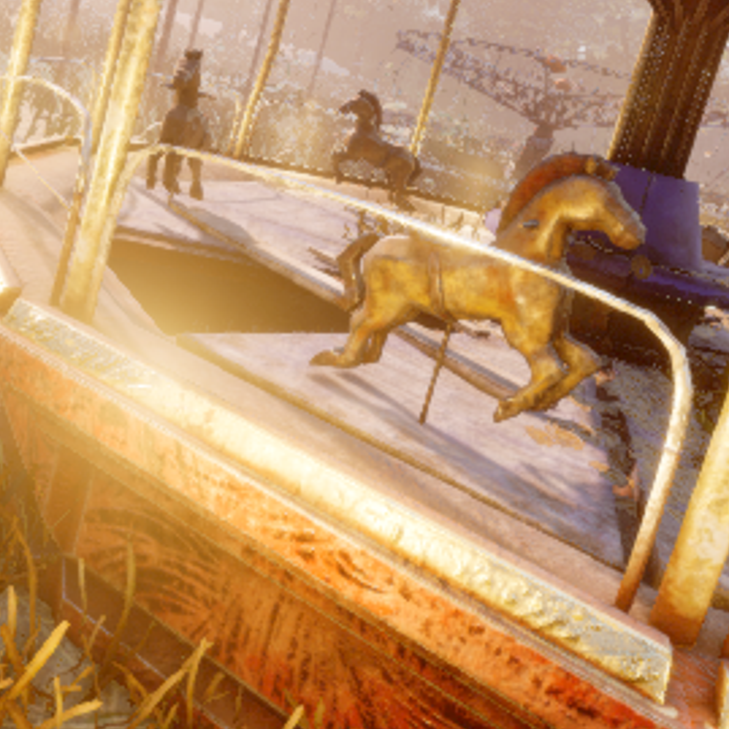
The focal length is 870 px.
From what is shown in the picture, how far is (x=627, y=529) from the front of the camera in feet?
9.73

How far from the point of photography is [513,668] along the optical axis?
6.45 ft

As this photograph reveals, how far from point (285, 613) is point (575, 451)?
126cm

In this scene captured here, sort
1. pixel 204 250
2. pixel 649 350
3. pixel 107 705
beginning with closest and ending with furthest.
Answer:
1. pixel 107 705
2. pixel 204 250
3. pixel 649 350

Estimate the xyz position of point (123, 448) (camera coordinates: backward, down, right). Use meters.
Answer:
(-2.37, 0.22, -0.66)

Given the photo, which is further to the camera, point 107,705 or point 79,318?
point 107,705

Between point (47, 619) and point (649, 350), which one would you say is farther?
point (649, 350)

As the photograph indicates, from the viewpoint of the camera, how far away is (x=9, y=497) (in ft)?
11.6

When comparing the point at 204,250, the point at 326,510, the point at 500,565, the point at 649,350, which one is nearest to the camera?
the point at 500,565

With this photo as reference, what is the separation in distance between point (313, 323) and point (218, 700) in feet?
19.0

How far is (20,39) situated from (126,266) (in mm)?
2614

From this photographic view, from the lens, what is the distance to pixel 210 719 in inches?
116

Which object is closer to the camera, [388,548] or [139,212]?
[388,548]

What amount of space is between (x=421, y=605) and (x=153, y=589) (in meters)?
1.28

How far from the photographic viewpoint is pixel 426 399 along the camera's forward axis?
3.12 m

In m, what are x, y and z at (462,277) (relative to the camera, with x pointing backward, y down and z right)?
(-2.87, -0.30, 0.30)

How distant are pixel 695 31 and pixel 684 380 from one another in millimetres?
3793

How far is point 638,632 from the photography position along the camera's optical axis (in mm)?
1953

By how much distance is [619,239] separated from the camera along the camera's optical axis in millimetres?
2680

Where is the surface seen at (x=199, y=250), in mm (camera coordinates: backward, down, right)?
(-4774, -648, -941)

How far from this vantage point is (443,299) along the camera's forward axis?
2928mm

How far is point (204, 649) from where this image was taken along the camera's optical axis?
291cm

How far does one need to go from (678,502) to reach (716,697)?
1277 millimetres
